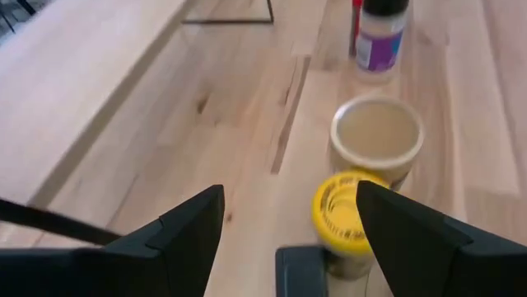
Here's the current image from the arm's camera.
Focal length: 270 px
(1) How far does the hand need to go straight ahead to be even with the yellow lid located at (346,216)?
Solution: Approximately 1.3 in.
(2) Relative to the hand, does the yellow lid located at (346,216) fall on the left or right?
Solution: It's right for the yellow lid located at (346,216).
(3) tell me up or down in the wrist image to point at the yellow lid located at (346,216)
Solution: Move the hand down.
